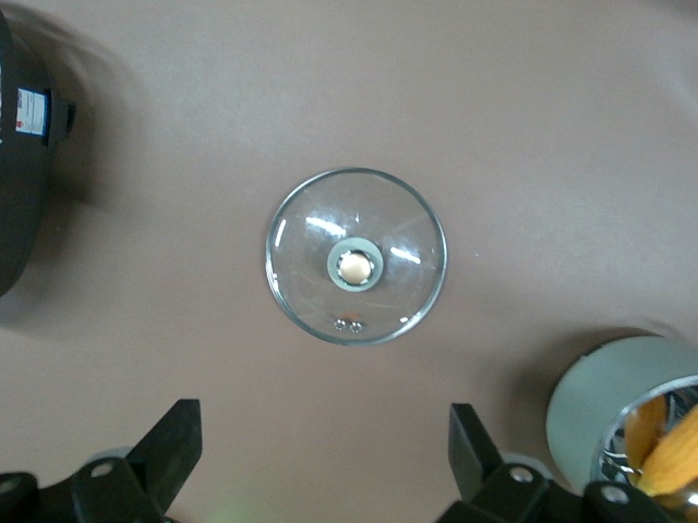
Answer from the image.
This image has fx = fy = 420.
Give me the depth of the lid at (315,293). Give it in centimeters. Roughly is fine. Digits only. 58
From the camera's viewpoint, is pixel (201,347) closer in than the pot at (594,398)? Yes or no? no
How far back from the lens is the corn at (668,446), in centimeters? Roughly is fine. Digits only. 54
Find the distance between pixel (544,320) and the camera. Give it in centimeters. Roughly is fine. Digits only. 58
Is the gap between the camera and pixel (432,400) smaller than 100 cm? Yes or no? yes
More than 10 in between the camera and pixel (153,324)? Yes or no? yes
